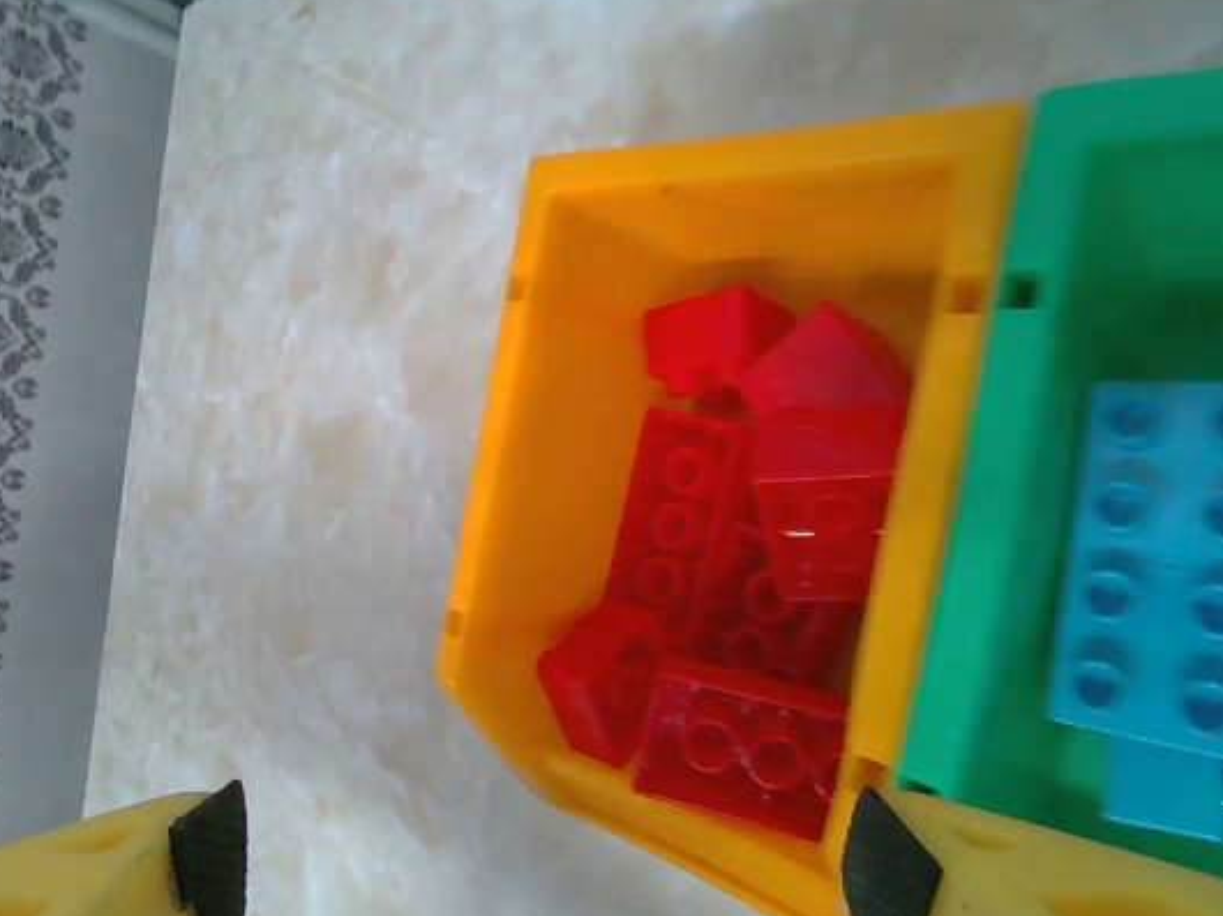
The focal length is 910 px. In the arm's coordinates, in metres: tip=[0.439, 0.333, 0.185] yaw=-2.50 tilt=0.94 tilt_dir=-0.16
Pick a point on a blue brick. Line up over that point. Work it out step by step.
Blue brick: at (1166, 628)
Spot straight below the gripper: (894, 757)
Error right in the image ~ 0.038 m
Error up in the image ~ 0.021 m
Image right, in the arm's axes = (cos(yaw), sin(yaw)) = (cos(-2.50), sin(-2.50)) = (-0.801, -0.598)
Image up, in the arm's axes = (-sin(yaw), cos(yaw)) = (0.598, -0.801)
Move = error right * image right + error up * image up = 0.038 * (-0.801, -0.598) + 0.021 * (0.598, -0.801) = (-0.018, -0.040) m
Target = tip + move = (0.439, 0.333) + (-0.018, -0.040) = (0.421, 0.293) m
Distance to move = sqrt((-0.018)**2 + (-0.040)**2) = 0.044 m
Lined up before the move (within 0.02 m)? 0.044 >= 0.02, so no
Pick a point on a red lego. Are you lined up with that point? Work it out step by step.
Red lego: at (746, 748)
Spot straight below the gripper: (894, 757)
Error right in the image ~ -0.050 m
Error up in the image ~ -0.005 m
Image right, in the arm's axes = (cos(yaw), sin(yaw)) = (cos(-2.50), sin(-2.50)) = (-0.801, -0.598)
Image up, in the arm's axes = (-sin(yaw), cos(yaw)) = (0.598, -0.801)
Move = error right * image right + error up * image up = -0.050 * (-0.801, -0.598) + (-0.005) * (0.598, -0.801) = (0.037, 0.034) m
Target = tip + move = (0.439, 0.333) + (0.037, 0.034) = (0.476, 0.367) m
Distance to move = sqrt(0.037**2 + 0.034**2) = 0.050 m
Lined up (within 0.02 m)? 0.050 >= 0.02, so no
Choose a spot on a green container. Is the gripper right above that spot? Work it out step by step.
Green container: at (1141, 259)
Spot straight below the gripper: (894, 757)
Error right in the image ~ 0.039 m
Error up in the image ~ 0.096 m
Image right, in the arm's axes = (cos(yaw), sin(yaw)) = (cos(-2.50), sin(-2.50)) = (-0.801, -0.598)
Image up, in the arm's axes = (-sin(yaw), cos(yaw)) = (0.598, -0.801)
Move = error right * image right + error up * image up = 0.039 * (-0.801, -0.598) + 0.096 * (0.598, -0.801) = (0.026, -0.100) m
Target = tip + move = (0.439, 0.333) + (0.026, -0.100) = (0.465, 0.233) m
Distance to move = sqrt(0.026**2 + (-0.100)**2) = 0.103 m
Lined up (within 0.02 m)? 0.103 >= 0.02, so no
